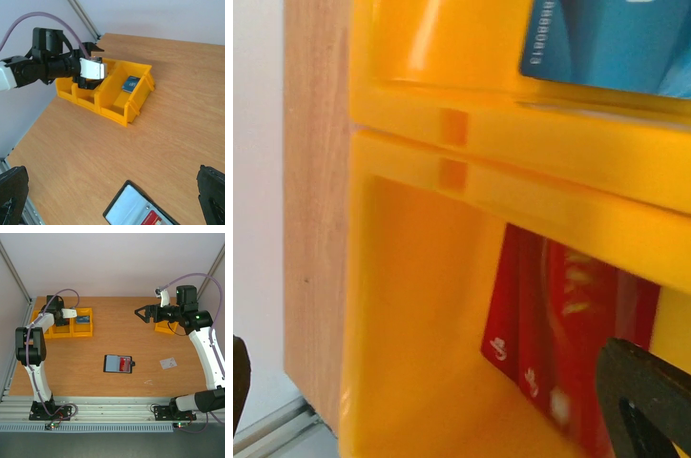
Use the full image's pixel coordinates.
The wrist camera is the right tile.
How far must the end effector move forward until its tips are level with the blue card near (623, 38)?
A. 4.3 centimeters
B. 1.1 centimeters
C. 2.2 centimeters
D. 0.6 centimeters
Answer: A.
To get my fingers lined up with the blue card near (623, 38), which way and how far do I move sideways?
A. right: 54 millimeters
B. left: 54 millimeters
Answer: A.
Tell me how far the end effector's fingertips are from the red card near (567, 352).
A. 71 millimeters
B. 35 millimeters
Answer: A.
